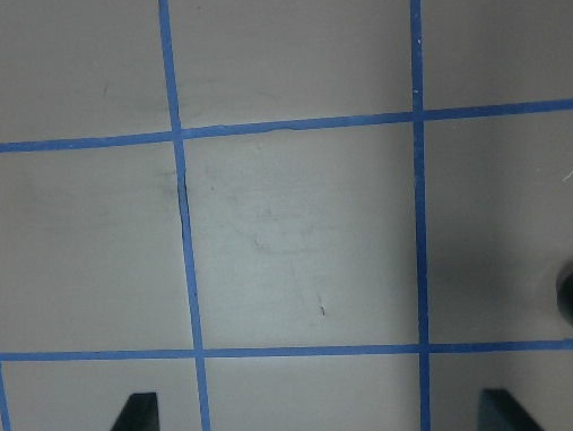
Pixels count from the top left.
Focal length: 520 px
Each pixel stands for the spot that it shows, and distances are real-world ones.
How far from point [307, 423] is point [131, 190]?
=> about 31.7 cm
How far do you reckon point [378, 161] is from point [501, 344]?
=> about 22.7 cm
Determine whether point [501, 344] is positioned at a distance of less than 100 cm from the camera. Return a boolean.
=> true
